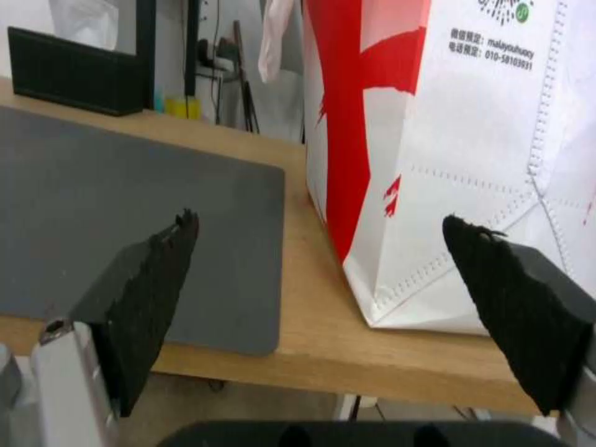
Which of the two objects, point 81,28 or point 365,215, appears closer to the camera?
point 365,215

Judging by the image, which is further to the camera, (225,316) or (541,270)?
(225,316)

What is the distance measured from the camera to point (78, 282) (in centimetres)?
21.6

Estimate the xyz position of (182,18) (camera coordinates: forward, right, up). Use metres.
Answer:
(1.213, -0.464, 0.618)

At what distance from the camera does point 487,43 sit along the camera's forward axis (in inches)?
7.61

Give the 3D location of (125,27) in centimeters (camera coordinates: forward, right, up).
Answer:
(88.4, -50.7, 43.2)

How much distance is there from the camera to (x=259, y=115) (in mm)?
2731

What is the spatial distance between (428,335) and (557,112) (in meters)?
0.147

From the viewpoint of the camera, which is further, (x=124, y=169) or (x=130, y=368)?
(x=124, y=169)

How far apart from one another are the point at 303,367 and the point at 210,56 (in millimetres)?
2025

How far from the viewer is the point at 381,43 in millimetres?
210

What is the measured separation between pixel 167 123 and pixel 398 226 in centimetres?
59.0

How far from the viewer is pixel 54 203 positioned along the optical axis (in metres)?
0.288

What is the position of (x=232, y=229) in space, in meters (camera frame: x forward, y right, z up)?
(0.327, -0.071, -0.005)

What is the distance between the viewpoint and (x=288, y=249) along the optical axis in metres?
0.314

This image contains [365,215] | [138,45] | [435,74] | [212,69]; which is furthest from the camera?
[212,69]

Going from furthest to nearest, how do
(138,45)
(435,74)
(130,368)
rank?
(138,45) → (435,74) → (130,368)

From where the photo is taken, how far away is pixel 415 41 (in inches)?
7.66

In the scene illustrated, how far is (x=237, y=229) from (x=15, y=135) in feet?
1.085

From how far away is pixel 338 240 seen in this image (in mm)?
261

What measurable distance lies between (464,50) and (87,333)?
22.5cm

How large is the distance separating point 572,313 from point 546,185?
0.172m

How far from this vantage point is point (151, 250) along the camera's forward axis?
94 mm
